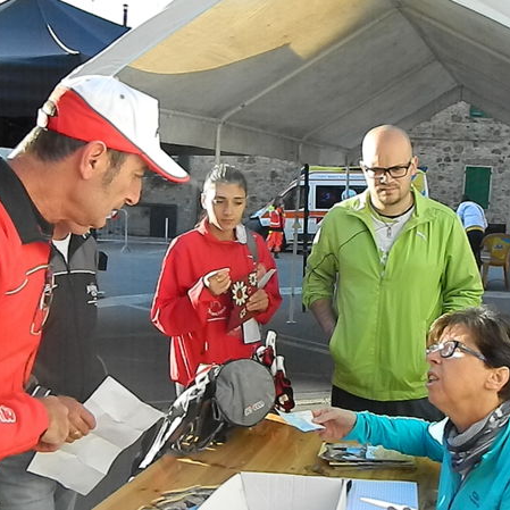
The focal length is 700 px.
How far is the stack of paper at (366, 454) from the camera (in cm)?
196.4
